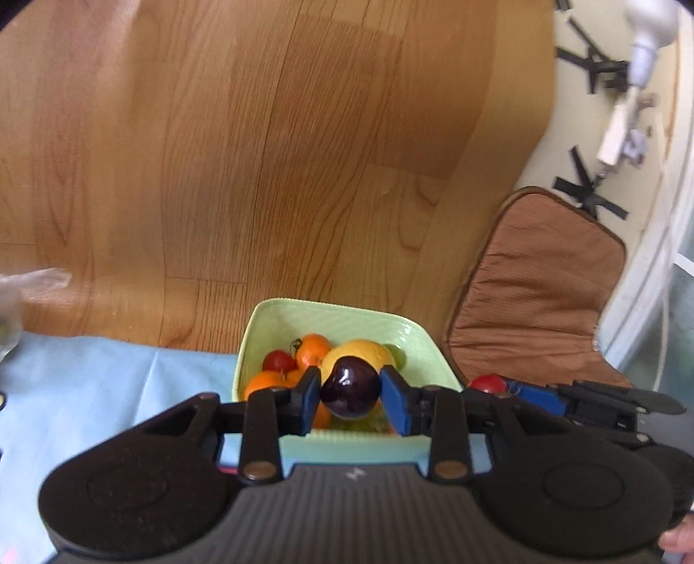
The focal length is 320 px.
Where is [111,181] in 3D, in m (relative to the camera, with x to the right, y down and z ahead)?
(-0.224, -0.107, 0.221)

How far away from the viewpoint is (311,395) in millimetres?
122

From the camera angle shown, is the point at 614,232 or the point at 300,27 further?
the point at 614,232

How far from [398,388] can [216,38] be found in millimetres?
281

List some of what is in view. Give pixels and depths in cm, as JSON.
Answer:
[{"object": "dark plum", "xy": [350, 393], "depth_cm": 14.4}, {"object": "pale green square bowl", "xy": [343, 319], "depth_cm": 33.1}]

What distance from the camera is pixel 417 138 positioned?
10.27 inches

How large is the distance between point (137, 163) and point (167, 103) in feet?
0.20

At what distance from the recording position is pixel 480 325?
399 mm

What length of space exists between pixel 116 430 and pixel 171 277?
6.55 inches

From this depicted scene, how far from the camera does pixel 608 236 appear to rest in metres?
0.39

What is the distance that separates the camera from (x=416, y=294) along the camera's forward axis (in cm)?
37.7

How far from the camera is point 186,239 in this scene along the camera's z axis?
27.3cm

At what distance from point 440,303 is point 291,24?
13.46 inches

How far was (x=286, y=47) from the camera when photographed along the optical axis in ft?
0.64

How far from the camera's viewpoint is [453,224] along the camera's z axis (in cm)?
33.6

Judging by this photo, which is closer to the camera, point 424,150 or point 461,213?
point 424,150

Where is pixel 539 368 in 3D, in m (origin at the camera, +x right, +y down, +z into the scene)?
(0.253, 0.097, 0.384)

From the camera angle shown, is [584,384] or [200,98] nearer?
[584,384]
